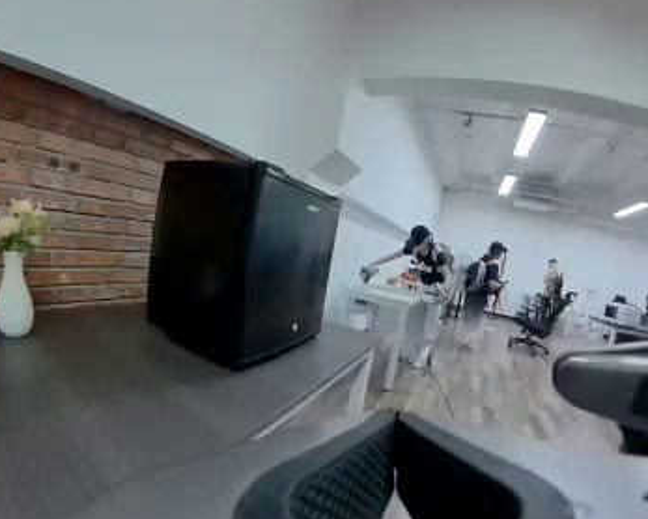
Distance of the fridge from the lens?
0.65 m

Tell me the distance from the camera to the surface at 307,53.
1.47 m

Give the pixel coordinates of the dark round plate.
This image doesn't seem to have a dark round plate in it.

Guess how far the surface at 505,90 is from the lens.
1.31 m

